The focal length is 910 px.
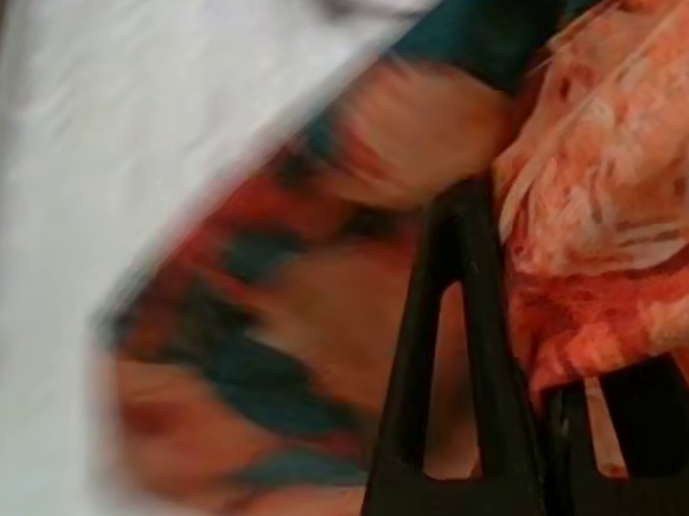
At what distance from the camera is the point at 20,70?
0.873m

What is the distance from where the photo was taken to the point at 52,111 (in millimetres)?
828

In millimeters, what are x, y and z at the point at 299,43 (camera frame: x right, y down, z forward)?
(-38, -195, 822)

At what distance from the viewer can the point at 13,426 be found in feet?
2.207

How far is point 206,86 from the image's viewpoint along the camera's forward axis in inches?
32.04

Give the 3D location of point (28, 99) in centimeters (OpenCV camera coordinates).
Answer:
(-28.4, -14.5, 84.5)

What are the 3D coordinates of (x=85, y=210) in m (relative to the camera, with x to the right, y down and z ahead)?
(-0.210, -0.039, 0.762)

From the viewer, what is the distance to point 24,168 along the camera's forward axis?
2.616 feet

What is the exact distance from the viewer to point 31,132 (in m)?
0.820

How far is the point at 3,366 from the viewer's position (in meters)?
0.701

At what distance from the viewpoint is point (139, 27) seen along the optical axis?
869mm

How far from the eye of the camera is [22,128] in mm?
826
